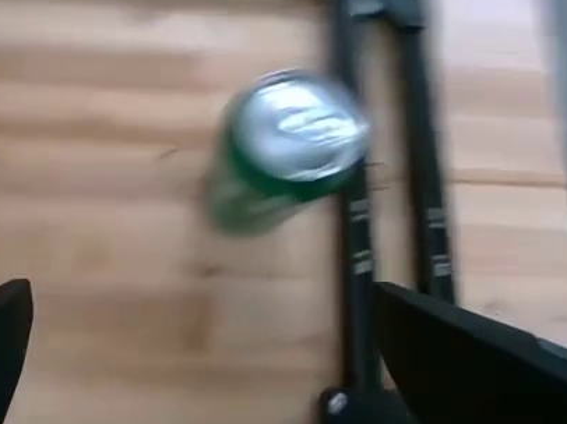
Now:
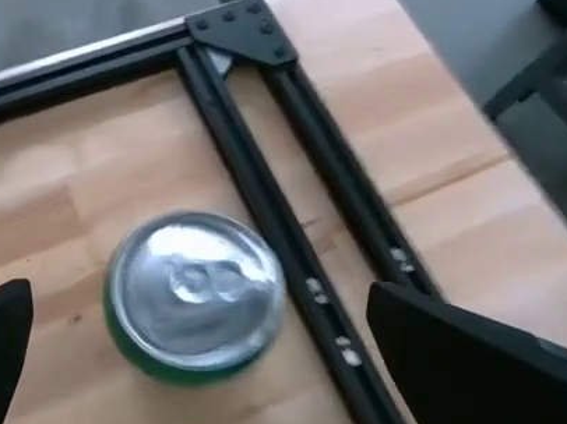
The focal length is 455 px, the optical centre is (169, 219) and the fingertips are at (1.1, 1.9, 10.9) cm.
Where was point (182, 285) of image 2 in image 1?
[285, 123]
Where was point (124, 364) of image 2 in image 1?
[189, 202]
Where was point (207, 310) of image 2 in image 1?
[299, 144]
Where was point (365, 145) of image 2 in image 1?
[453, 124]
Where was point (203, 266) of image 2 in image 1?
[307, 115]
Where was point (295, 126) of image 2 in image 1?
[404, 84]
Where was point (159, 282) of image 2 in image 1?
[268, 118]
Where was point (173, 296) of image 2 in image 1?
[277, 129]
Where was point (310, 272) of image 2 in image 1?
[360, 197]
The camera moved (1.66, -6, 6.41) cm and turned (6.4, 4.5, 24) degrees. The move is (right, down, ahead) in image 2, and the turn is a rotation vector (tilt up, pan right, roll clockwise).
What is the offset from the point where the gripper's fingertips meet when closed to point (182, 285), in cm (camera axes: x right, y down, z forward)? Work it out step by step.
Match in image 1: (285, 123)
Lens distortion: small
Corrected for the turn = (285, 123) rotated by (-6.4, -4.5, -24) degrees = (210, 145)
Shift in y = 145 - 285 = -140 px
Pixels from centre = 145 - 219 = -74 px
Depth = (focal length * move down - pixels from centre * move ahead) / shift = (455 * (-6) - (-74) * 6.41) / (-140) = (-2730 - (-474.34)) / (-140) = -2255.66 / (-140) = 16.1 cm
Right of the camera = (x - centre x) * depth / focal length = (182 - 169) * 16.1 / 455 = 0.5 cm
Down from the camera = (y - centre y) * depth / focal length = (285 - 219) * 16.1 / 455 = 2.3 cm
From the fingertips = (right, down, depth) - fingertips = (0.5, 2.3, 16.1) - (1.1, 1.9, 10.9) = (-0.6, 0.4, 5.2) cm
Would the fingertips close on that exact spot? no
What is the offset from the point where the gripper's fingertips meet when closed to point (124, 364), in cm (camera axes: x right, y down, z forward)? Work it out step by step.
Match in image 1: (189, 202)
Lens distortion: small
Corrected for the turn = (189, 202) rotated by (-6.4, -4.5, -24) degrees = (156, 252)
Shift in y = 252 - 364 = -112 px
Pixels from centre = 252 - 219 = 33 px
Depth = (focal length * move down - pixels from centre * move ahead) / shift = (455 * (-6) - 33 * 6.41) / (-112) = (-2730 - 211.53) / (-112) = -2941.53 / (-112) = 26.3 cm
Right of the camera = (x - centre x) * depth / focal length = (124 - 169) * 26.3 / 455 = -2.6 cm
Down from the camera = (y - centre y) * depth / focal length = (364 - 219) * 26.3 / 455 = 8.4 cm
From the fingertips = (right, down, depth) - fingertips = (-2.6, 8.4, 26.3) - (1.1, 1.9, 10.9) = (-3.7, 6.5, 15.4) cm
Would the fingertips close on that exact spot? no
